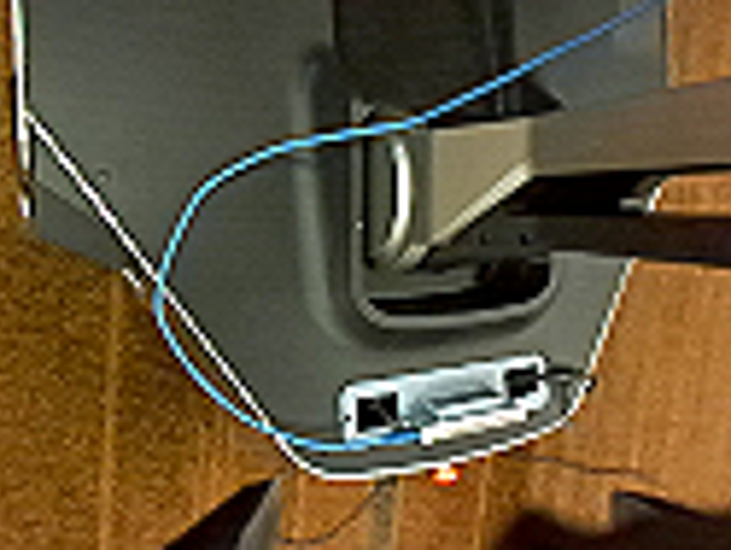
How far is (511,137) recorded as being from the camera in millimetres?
294

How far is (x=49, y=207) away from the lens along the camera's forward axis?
0.405m

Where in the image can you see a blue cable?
(178, 236)

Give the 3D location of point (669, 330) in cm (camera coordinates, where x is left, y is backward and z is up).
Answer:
(-63.4, -111.8, -11.6)

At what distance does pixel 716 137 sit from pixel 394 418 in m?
0.318

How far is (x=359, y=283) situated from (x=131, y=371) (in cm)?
42.4

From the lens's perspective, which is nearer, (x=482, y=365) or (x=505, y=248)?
(x=505, y=248)

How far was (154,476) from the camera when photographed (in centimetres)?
70.8

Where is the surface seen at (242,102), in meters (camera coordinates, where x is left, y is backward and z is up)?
(0.093, -0.399, 0.130)

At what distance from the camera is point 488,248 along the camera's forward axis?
1.114 feet

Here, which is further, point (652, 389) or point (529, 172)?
point (652, 389)

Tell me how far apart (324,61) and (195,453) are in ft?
1.814

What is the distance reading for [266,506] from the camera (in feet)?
0.376

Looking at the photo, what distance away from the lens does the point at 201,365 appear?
1.392ft

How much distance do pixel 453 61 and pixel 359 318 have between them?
275 mm

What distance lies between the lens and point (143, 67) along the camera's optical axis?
375mm

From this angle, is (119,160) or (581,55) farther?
(581,55)

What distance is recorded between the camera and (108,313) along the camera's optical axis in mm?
660
